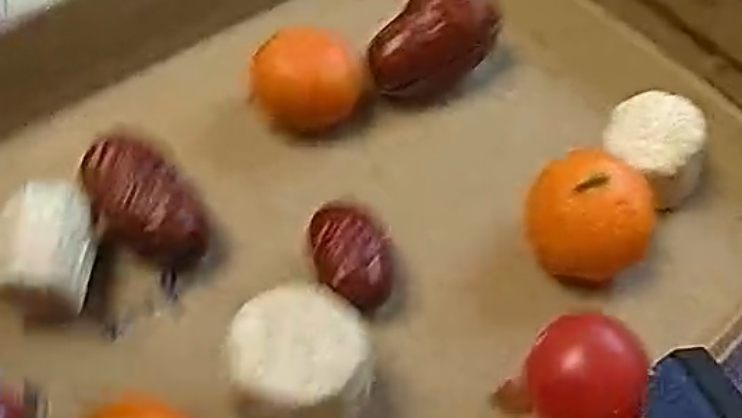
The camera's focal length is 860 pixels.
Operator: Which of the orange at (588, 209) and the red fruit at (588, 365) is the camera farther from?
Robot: the orange
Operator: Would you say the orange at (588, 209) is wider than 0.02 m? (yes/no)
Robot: yes
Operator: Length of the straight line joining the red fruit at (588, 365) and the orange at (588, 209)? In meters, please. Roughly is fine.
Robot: 0.04 m
